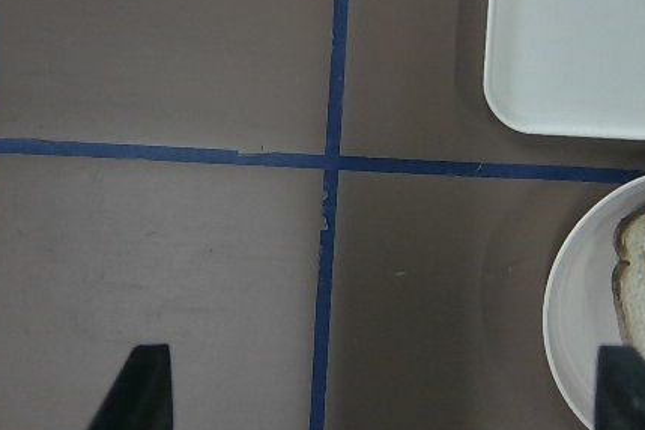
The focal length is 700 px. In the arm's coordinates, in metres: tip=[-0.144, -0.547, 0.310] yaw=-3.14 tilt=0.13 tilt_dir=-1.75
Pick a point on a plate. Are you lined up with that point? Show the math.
Plate: at (579, 301)
Where the gripper would land: (336, 204)
Gap right in the picture ≈ 0.163 m
Gap up in the picture ≈ -0.068 m
Picture right, in the arm's axes = (cos(yaw), sin(yaw)) = (cos(-3.14), sin(-3.14)) = (-1.000, -0.002)
Picture up, in the arm's axes = (-sin(yaw), cos(yaw)) = (0.002, -1.000)
Move = gap right × picture right + gap up × picture up = 0.163 × (-1.000, -0.002) + (-0.068) × (0.002, -1.000) = (-0.163, 0.068) m
Target = tip + move = (-0.144, -0.547) + (-0.163, 0.068) = (-0.307, -0.479) m
Length of the move = √((-0.163)² + 0.068²) = 0.177 m
Lined up (within 0.02 m)? 0.177 ≥ 0.02, so no
